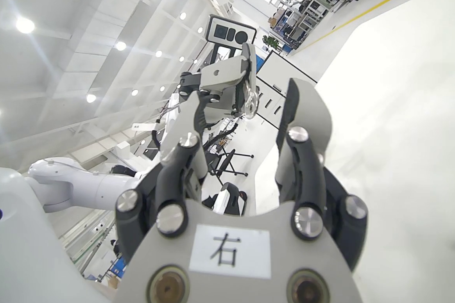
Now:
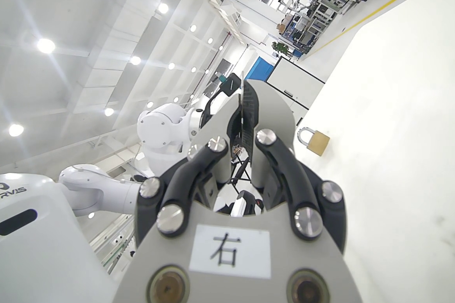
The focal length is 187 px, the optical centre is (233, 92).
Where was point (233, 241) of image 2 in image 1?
on the gripper
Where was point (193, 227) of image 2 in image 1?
on the gripper
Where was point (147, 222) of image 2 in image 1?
on the gripper
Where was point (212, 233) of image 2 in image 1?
on the gripper
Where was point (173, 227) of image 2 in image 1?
on the gripper
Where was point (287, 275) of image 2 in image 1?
on the gripper
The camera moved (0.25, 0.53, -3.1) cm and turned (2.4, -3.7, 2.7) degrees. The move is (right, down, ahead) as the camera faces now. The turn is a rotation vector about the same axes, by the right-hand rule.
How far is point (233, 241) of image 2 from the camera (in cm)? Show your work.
Same point in image 1: it moves with the camera, so can't triangulate
Depth ~ 5.8 cm
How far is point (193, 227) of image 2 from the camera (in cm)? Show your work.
Same point in image 1: it moves with the camera, so can't triangulate
Depth ~ 6.3 cm
